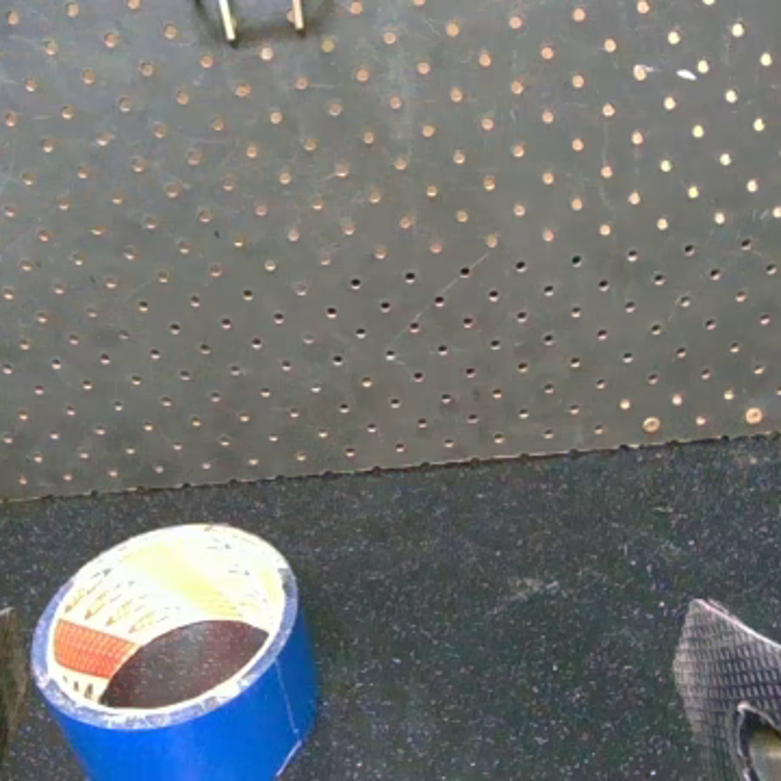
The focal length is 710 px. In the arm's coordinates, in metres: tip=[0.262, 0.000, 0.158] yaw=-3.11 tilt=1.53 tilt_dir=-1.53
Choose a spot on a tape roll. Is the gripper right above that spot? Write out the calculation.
Tape roll: pixel (183, 649)
Going straight down, the gripper lands: below the picture
Error right in the picture ≈ -0.090 m
Error up in the picture ≈ 0.125 m
Picture right, in the arm's axes = (cos(yaw), sin(yaw)) = (cos(-3.11), sin(-3.11)) = (-1.000, -0.032)
Picture up, in the arm's axes = (-sin(yaw), cos(yaw)) = (0.032, -1.000)
Move = error right × picture right + error up × picture up = -0.090 × (-1.000, -0.032) + 0.125 × (0.032, -1.000) = (0.094, -0.122) m
Goal = tip + move = (0.262, 0.000) + (0.094, -0.122) = (0.356, -0.122) m
Length of the move = √(0.094² + (-0.122)²) = 0.154 m
Lined up (within 0.02 m)? 0.154 ≥ 0.02, so no
